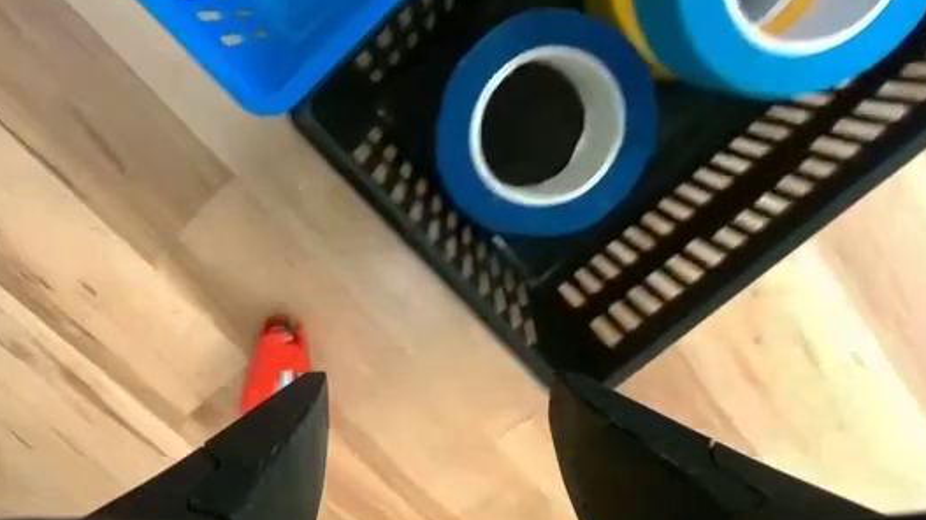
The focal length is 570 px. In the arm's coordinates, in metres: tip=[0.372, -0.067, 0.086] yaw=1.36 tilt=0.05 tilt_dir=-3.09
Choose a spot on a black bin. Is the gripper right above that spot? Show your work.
Black bin: pixel (434, 225)
Going straight down, the gripper lands at: (429, 266)
Offset right in the image ≈ -0.001 m
Offset up in the image ≈ 0.022 m
Image right, in the arm's axes = (cos(yaw), sin(yaw)) = (cos(1.36), sin(1.36)) = (0.209, 0.978)
Image up, in the arm's axes = (-sin(yaw), cos(yaw)) = (-0.978, 0.209)
Move = offset right × image right + offset up × image up = -0.001 × (0.209, 0.978) + 0.022 × (-0.978, 0.209) = (-0.022, 0.004) m
Target = tip + move = (0.372, -0.067) + (-0.022, 0.004) = (0.350, -0.063) m
Length of the move = √((-0.022)² + 0.004²) = 0.022 m
Lined up (within 0.02 m)? 0.022 ≥ 0.02, so no
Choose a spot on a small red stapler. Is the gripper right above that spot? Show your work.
Small red stapler: pixel (274, 361)
Going straight down, the gripper lands at: (429, 266)
Offset right in the image ≈ -0.051 m
Offset up in the image ≈ -0.029 m
Image right, in the arm's axes = (cos(yaw), sin(yaw)) = (cos(1.36), sin(1.36)) = (0.209, 0.978)
Image up, in the arm's axes = (-sin(yaw), cos(yaw)) = (-0.978, 0.209)
Move = offset right × image right + offset up × image up = -0.051 × (0.209, 0.978) + (-0.029) × (-0.978, 0.209) = (0.018, -0.056) m
Target = tip + move = (0.372, -0.067) + (0.018, -0.056) = (0.390, -0.123) m
Length of the move = √(0.018² + (-0.056)²) = 0.059 m
Lined up (within 0.02 m)? 0.059 ≥ 0.02, so no
